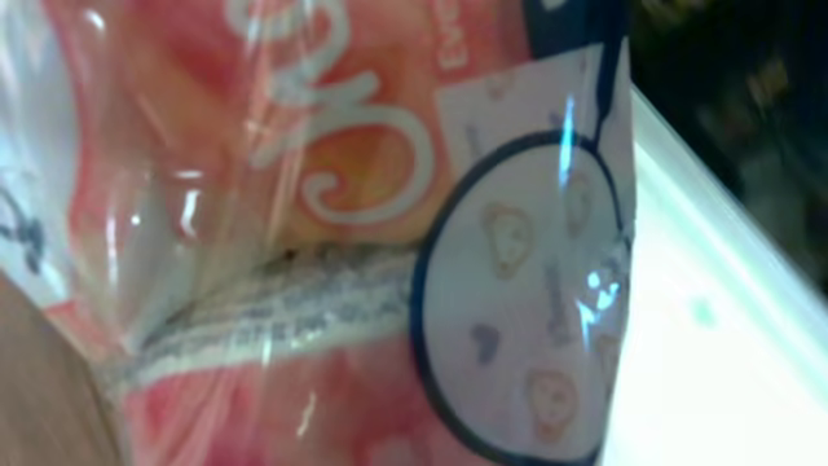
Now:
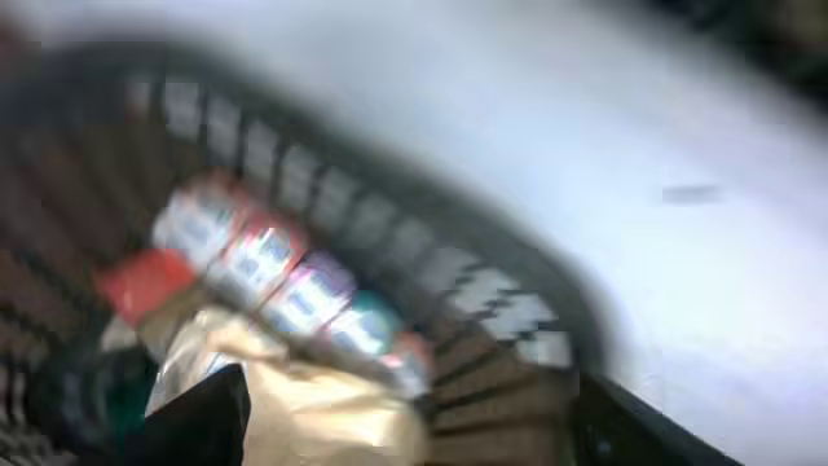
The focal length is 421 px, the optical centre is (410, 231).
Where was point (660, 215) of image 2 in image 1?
[676, 317]
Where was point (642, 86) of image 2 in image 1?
[692, 210]
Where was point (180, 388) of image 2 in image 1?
[259, 314]
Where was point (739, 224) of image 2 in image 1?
[739, 345]
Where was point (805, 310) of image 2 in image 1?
[776, 438]
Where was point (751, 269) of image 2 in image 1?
[739, 387]
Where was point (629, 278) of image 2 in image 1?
[634, 364]
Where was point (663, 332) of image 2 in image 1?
[648, 421]
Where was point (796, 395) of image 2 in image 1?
out of view
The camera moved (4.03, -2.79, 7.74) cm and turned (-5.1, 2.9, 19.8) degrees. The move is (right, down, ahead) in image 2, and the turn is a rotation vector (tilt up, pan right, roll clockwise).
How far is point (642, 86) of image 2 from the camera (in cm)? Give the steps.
In image 1: (692, 210)
Lens distortion: small
Without the rotation = (692, 210) rotated by (5.1, -2.9, -19.8) degrees = (638, 84)
Shift in x = 638 − 642 = -4 px, too small to triangulate
Estimated depth ≈ 27.7 cm
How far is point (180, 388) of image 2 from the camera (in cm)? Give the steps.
In image 1: (259, 314)
Lens distortion: small
Without the rotation = (259, 314) rotated by (5.1, -2.9, -19.8) degrees = (269, 327)
Shift in x = 269 − 180 = 89 px
Pixels from centre = 269 − 410 = -141 px
Depth = (focal length × move right − pixels from centre × move ahead) / shift = (421 × 4.03 − (-141) × 7.74) / 89 = (1696.63 − (-1091.34)) / 89 = 2787.97 / 89 = 31.3 cm
